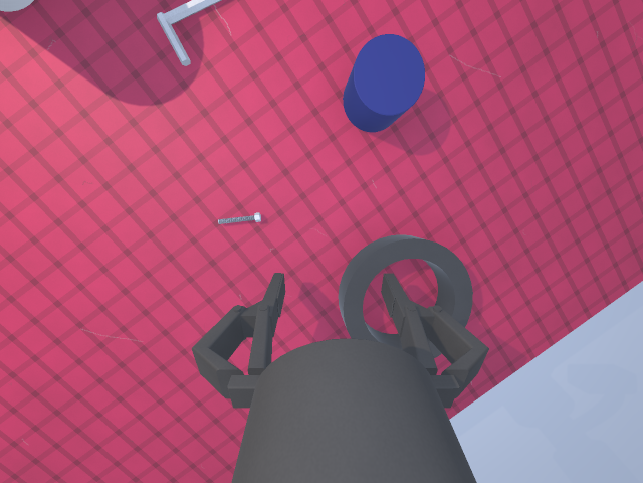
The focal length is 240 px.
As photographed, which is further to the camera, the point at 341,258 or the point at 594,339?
the point at 594,339

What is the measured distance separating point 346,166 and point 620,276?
289 millimetres

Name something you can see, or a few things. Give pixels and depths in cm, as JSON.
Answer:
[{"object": "hex key", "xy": [178, 16], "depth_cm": 16.0}, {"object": "cylinder", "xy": [383, 83], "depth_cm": 14.8}, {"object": "bolt", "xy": [240, 219], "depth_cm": 18.4}]

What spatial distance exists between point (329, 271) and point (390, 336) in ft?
0.267

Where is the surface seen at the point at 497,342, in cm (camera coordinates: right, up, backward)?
(17.0, -9.7, -22.8)

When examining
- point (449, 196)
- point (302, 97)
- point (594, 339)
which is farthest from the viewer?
point (594, 339)

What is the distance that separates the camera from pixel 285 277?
19.9cm

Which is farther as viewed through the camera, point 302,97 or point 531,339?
point 531,339

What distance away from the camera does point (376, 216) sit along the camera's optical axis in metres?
0.198

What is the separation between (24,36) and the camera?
0.158 metres

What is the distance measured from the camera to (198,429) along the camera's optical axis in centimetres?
21.2

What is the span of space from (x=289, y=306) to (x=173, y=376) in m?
0.116

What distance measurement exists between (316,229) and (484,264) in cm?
15.6

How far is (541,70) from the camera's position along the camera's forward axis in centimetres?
19.3

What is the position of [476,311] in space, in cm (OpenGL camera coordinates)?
(14.5, -6.5, -22.1)

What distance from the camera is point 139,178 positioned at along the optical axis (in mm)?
177

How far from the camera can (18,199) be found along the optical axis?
0.563 feet

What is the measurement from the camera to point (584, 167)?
8.24 inches
